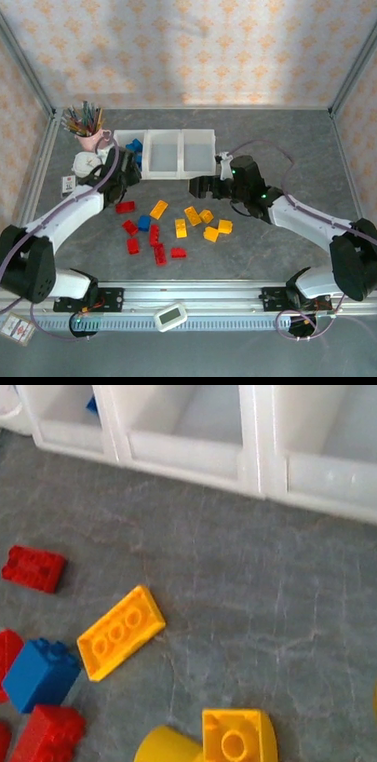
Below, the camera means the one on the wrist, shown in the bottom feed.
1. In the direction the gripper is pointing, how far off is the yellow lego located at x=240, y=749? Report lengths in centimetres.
~6.7 centimetres
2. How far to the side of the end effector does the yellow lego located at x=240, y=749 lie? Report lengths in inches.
1.5 inches right
